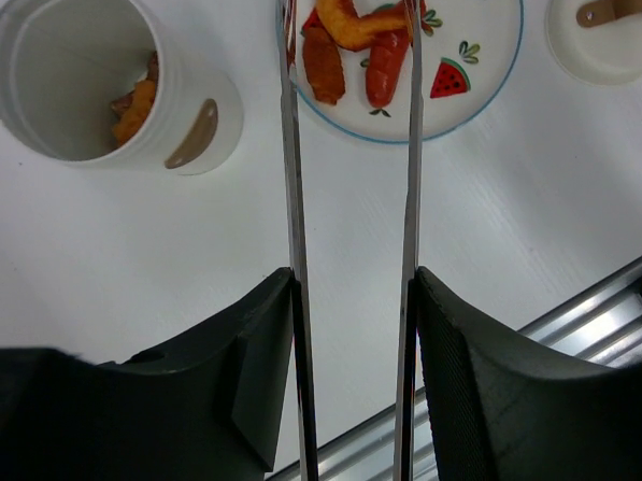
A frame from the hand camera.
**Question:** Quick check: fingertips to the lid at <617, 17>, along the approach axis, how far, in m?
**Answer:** 0.258m

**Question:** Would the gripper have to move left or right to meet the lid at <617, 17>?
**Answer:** right

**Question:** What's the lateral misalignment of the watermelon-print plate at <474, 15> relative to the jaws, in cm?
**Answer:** right: 10.3cm

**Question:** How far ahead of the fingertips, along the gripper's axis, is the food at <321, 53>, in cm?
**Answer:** 25.1cm

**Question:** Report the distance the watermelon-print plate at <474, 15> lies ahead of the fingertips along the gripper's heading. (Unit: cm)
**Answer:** 28.4cm

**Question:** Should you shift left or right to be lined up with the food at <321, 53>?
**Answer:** left

